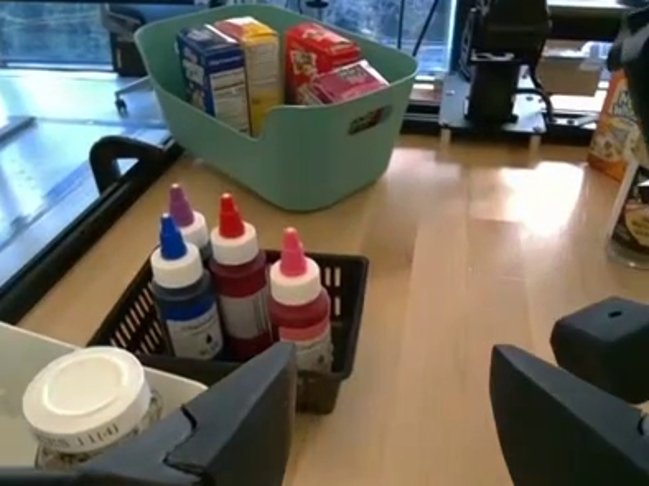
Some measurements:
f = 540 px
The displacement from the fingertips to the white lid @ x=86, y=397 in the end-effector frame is 106 millimetres to the left, 56 millimetres down and 74 millimetres forward.
